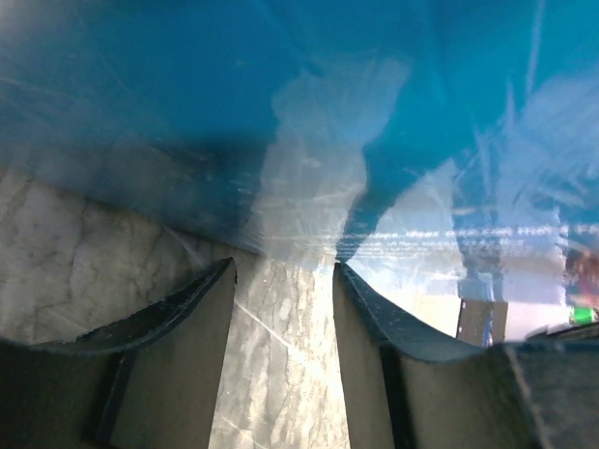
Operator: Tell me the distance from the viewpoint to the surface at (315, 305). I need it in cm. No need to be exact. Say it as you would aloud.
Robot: Nineteen centimetres.
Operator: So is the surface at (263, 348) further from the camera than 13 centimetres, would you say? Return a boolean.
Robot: True
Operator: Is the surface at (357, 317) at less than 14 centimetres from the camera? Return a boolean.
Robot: True
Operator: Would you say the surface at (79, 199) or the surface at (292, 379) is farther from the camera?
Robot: The surface at (292, 379).
